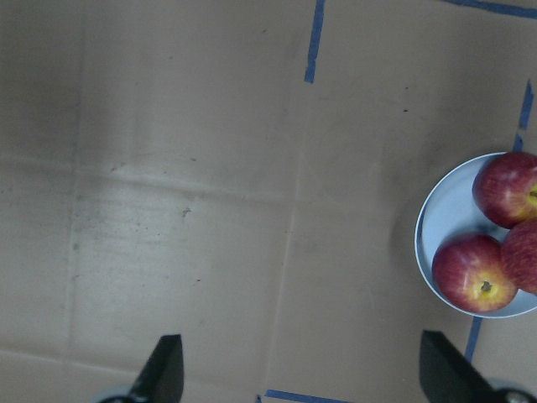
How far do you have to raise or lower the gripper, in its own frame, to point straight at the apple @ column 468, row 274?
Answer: Down: 1.4 inches.
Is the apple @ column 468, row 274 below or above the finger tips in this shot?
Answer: Above.
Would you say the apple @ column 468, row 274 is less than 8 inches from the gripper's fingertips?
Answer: Nope.
